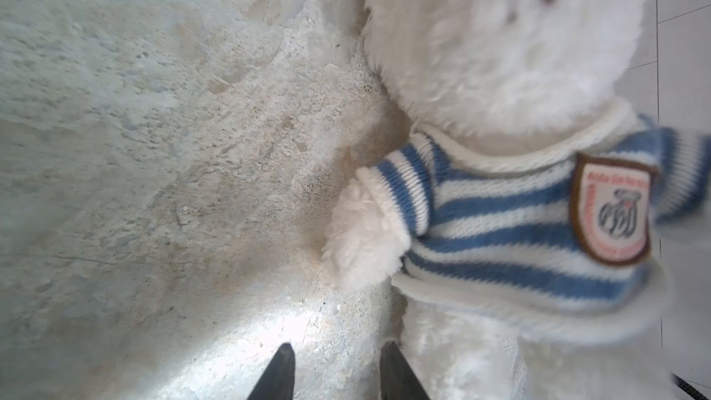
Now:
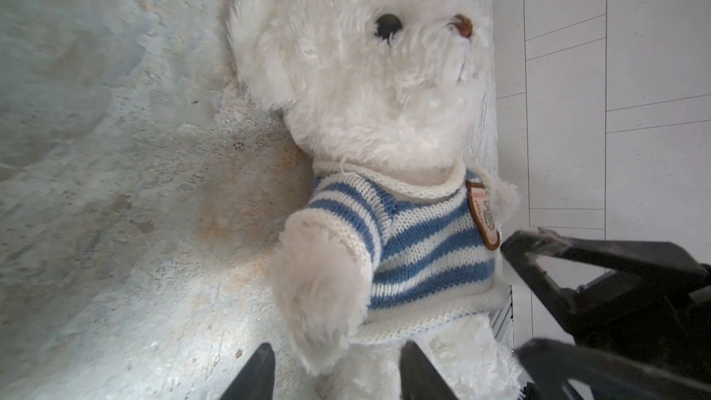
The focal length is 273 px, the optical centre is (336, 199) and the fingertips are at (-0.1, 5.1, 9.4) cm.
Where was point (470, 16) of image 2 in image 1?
out of view
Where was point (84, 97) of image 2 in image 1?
[267, 34]
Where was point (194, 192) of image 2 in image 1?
[335, 124]
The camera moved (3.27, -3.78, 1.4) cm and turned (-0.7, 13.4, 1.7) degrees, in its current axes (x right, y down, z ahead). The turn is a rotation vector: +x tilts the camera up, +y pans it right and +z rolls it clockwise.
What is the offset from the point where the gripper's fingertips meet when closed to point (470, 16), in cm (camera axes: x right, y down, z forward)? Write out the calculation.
In image 1: out of view, so can't triangulate
Estimated depth ≈ 11.9 cm
Right of the camera ≈ 5.8 cm
Down from the camera ≈ -7.5 cm
Offset = (right, down, depth) − fingertips = (5.8, -7.5, 11.9) − (-0.1, 5.1, 9.4) = (5.9, -12.6, 2.5) cm
Would the fingertips close on that exact spot? no
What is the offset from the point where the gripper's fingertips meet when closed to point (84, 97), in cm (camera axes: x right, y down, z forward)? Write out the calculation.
In image 1: (267, 34)
Lens distortion: small
Without the rotation = (267, 34) rotated by (0.7, -13.4, -1.7) degrees = (187, 16)
Shift in x = 187 − 84 = 103 px
Pixels from centre = 187 − 336 = -149 px
Depth = (focal length × move right − pixels from centre × move ahead) / shift = (273 × 3.27 − (-149) × 1.4) / 103 = (892.71 − (-208.6)) / 103 = 1101.31 / 103 = 10.7 cm
Right of the camera ≈ -9.9 cm
Down from the camera ≈ -3.8 cm
Offset = (right, down, depth) − fingertips = (-9.9, -3.8, 10.7) − (-0.1, 5.1, 9.4) = (-9.8, -8.9, 1.3) cm
Would the fingertips close on that exact spot? no
